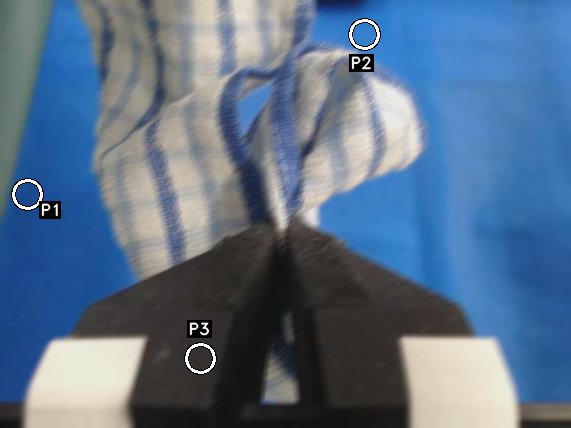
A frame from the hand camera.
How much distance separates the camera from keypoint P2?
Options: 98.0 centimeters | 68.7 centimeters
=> 68.7 centimeters
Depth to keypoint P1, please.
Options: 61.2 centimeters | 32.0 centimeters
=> 61.2 centimeters
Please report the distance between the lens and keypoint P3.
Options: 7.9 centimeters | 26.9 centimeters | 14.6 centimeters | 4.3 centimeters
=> 7.9 centimeters
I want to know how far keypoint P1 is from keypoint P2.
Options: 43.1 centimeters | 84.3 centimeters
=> 43.1 centimeters
